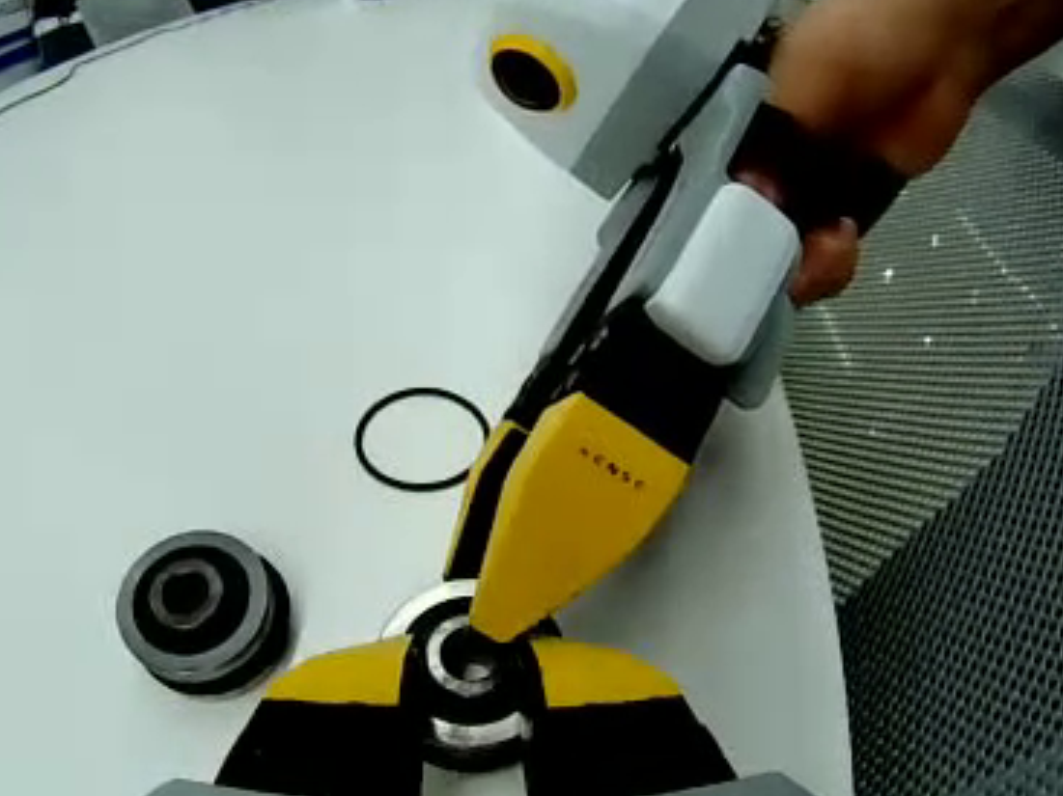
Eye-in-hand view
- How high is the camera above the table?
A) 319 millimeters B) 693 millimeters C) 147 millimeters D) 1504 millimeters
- C)
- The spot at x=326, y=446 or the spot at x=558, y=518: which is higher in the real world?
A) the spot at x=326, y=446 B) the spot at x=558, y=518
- B)
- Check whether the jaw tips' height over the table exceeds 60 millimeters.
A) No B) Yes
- A)
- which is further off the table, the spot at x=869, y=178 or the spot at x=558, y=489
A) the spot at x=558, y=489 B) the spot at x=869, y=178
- B)
